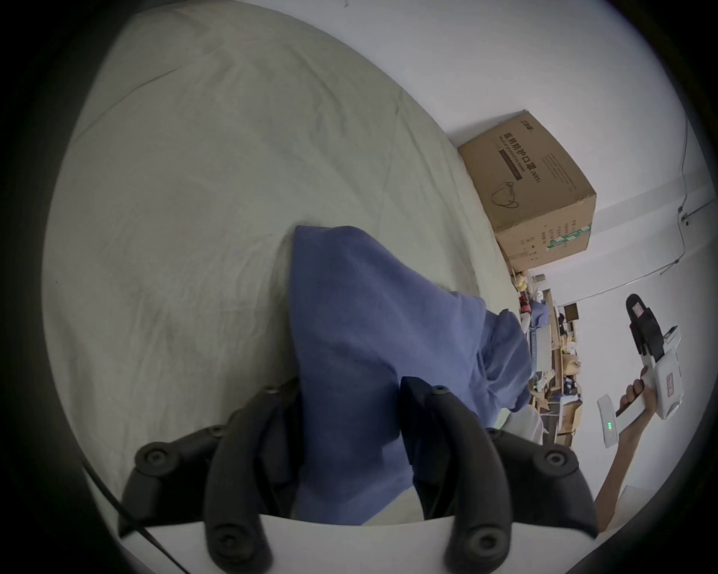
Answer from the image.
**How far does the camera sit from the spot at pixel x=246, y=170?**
Somewhere near 10.1 cm.

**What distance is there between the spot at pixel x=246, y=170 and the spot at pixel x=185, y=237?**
~5.6 cm

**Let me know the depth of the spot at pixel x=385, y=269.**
12.7 cm from the camera.

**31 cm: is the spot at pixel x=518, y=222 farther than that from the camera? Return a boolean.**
true

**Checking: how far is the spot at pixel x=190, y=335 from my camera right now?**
The spot at pixel x=190, y=335 sits about 6.6 cm away.

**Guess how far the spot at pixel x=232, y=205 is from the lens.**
Somewhere near 9.2 cm.

